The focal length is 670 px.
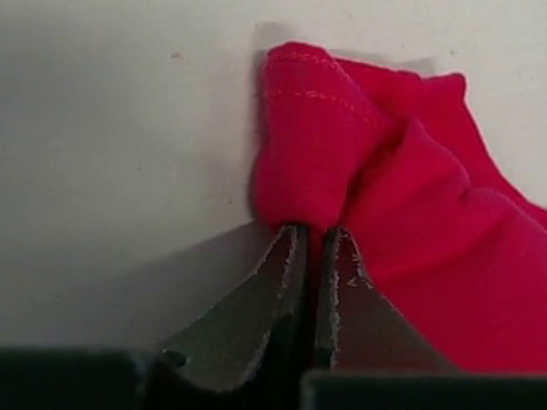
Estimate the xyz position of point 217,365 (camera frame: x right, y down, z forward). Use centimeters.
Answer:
(-0.6, 1.8, 7.6)

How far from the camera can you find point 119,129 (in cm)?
13.1

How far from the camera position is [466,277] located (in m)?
0.170

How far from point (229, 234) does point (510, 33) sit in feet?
0.436

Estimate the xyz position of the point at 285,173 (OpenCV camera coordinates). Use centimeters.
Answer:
(0.3, -0.7, 15.1)

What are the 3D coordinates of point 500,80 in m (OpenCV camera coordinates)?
(0.077, -0.042, 0.217)

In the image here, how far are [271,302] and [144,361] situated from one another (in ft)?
0.201

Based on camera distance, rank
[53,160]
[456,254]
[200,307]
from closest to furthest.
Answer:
[53,160] → [200,307] → [456,254]

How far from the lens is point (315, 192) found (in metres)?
0.151

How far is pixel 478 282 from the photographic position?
0.170 meters

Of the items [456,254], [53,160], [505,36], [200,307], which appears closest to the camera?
[53,160]

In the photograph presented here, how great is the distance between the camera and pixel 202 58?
141 mm

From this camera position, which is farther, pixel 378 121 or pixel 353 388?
pixel 378 121

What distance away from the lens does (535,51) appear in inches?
9.12

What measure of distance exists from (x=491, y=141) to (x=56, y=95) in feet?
0.480

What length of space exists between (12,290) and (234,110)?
58 millimetres

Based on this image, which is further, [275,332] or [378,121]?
[378,121]

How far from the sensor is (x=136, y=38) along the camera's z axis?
0.432 ft

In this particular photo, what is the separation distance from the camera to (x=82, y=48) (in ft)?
0.410

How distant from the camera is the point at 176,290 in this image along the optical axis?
5.59 inches
